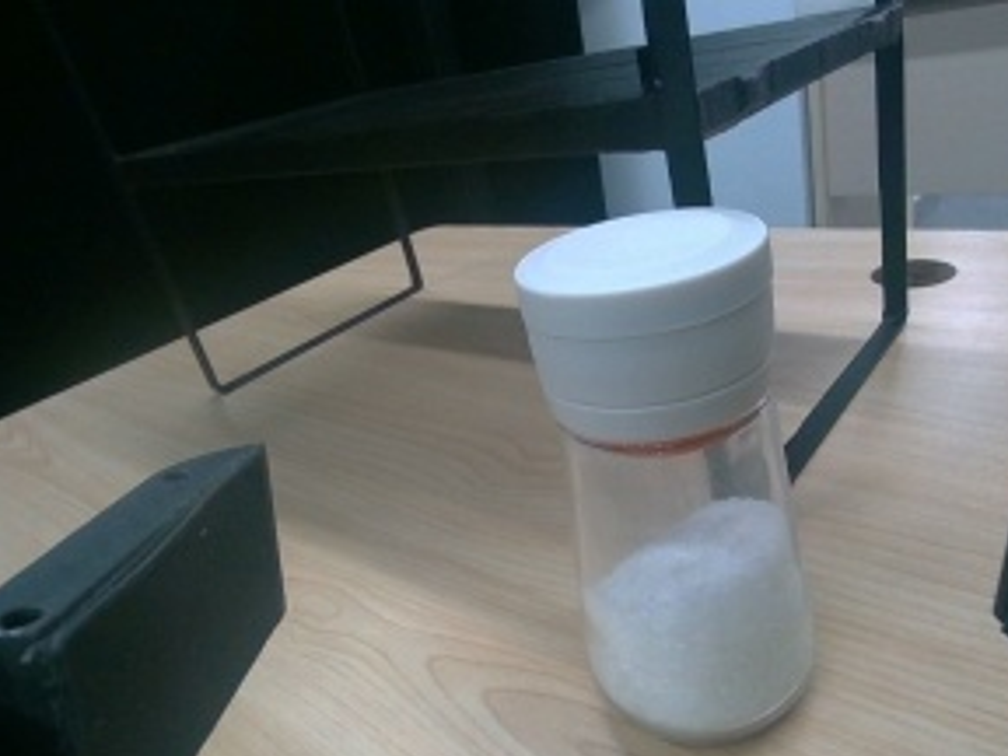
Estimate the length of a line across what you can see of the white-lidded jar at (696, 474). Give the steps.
Actual span ~ 5.1 cm
Endpoints: (574, 490), (782, 464)
Apparent span = sqrt((782 - 574)**2 + (490 - 464)**2) = 210 px
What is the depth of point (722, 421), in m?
0.167
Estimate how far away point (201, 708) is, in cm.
7.6
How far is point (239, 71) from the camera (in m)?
1.370
